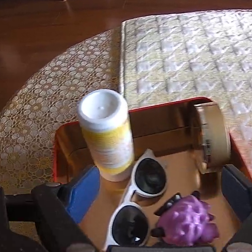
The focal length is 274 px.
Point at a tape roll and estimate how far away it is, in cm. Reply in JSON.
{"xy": [211, 139], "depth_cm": 25.2}
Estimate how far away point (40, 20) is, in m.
1.513
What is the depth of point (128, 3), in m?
1.598
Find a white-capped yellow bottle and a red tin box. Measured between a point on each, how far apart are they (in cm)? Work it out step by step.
White-capped yellow bottle: pixel (106, 132), depth ~ 22.8 cm
Red tin box: pixel (238, 153), depth ~ 25.8 cm
Difference across the image ~ 12.4 cm
Depth difference = 25.8 - 22.8 = 3.0 cm
Straight-line distance = sqrt(difference across the image**2 + depth difference**2) = sqrt(12.4**2 + 3.0**2) = 12.8 cm
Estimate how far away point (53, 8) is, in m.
1.601
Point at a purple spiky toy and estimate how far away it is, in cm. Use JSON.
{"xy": [188, 221], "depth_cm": 22.1}
